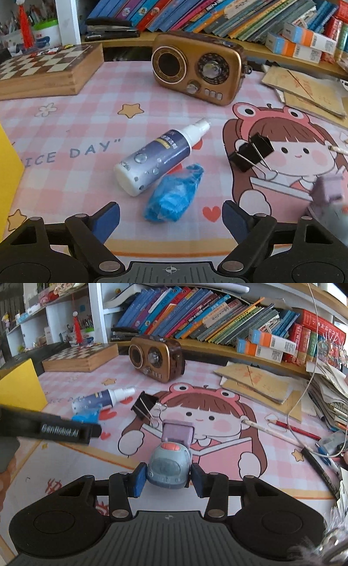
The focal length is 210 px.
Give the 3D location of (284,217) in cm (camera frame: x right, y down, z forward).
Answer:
(10.5, 7.1, 17.1)

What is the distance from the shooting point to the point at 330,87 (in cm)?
38.6

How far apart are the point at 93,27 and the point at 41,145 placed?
320mm

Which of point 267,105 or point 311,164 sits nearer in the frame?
point 311,164

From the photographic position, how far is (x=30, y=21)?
0.471 meters

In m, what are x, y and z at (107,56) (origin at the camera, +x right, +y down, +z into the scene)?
(-0.151, -0.197, 0.438)

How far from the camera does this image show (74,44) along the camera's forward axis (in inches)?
15.19

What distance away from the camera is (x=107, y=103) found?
0.964 feet

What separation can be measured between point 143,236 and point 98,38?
42.4 centimetres

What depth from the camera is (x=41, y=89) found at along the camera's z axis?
0.298 meters

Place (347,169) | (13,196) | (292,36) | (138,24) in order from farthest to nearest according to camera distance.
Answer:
(138,24) → (292,36) → (347,169) → (13,196)

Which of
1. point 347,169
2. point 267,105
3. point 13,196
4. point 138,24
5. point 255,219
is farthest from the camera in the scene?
point 138,24

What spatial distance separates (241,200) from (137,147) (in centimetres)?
12.3

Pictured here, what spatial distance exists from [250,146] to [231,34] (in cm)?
37.4

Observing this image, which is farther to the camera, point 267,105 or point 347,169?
point 267,105

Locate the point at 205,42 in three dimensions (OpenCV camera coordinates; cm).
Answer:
(4.0, -13.0, 25.3)

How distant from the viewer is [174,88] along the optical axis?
0.314m

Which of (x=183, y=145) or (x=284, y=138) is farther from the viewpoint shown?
(x=284, y=138)

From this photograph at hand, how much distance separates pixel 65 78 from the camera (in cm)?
28.9

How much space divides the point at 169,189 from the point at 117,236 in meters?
0.059

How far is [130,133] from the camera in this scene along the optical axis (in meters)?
0.246

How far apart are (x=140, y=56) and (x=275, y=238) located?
0.450 m

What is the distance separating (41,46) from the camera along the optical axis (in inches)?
17.07
